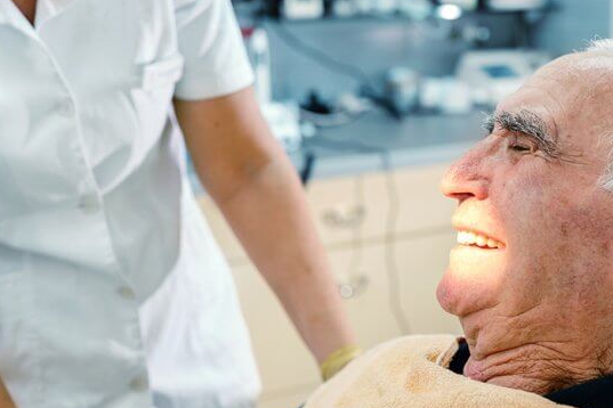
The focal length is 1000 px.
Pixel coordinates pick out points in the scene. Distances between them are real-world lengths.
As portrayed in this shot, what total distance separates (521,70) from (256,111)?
6.87 feet

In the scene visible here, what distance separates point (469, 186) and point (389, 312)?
1775mm

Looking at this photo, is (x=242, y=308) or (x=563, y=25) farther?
(x=563, y=25)

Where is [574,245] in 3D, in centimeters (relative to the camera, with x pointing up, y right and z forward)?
(-4, 29, 107)

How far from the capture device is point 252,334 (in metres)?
2.71

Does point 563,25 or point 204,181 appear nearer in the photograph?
point 204,181

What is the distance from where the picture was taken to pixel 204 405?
1.49 meters

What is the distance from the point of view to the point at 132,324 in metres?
1.41

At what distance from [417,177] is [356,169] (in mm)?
212

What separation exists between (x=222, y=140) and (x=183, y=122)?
72 millimetres

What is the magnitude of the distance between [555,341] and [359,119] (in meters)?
2.12

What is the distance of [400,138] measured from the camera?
2.94 metres

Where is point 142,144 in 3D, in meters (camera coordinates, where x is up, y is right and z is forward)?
(0.08, -0.23, 1.37)

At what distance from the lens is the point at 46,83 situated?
1.28m

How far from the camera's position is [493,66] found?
11.0 ft

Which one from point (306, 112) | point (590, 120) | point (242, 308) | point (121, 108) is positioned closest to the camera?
point (590, 120)

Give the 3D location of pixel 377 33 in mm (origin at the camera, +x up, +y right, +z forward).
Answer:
(583, 242, 3382)

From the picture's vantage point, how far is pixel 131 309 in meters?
1.41

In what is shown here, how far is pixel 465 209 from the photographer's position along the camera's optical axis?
114 centimetres

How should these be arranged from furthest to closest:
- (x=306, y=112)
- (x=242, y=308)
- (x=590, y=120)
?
(x=306, y=112)
(x=242, y=308)
(x=590, y=120)

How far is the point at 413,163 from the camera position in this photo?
280cm

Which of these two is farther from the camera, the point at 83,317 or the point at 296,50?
the point at 296,50

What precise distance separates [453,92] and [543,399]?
7.38 feet
